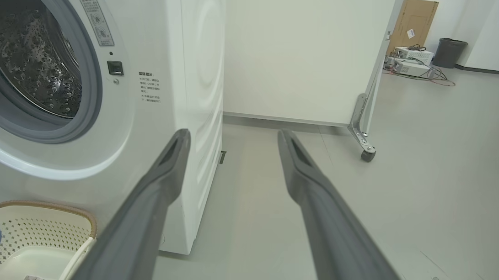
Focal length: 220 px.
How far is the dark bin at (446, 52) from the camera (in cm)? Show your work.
True size ≈ 29.5 cm
Edges: (437, 49), (459, 56)
Size in pixels = √((459 − 437)² + (56 − 49)²) = 23 px
Distance from the camera = focal length × true size ÷ size in pixels = 220 × 29.5 ÷ 23 = 282.2 cm
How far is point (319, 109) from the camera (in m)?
0.984
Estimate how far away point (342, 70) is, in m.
0.891
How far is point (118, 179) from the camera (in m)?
0.410
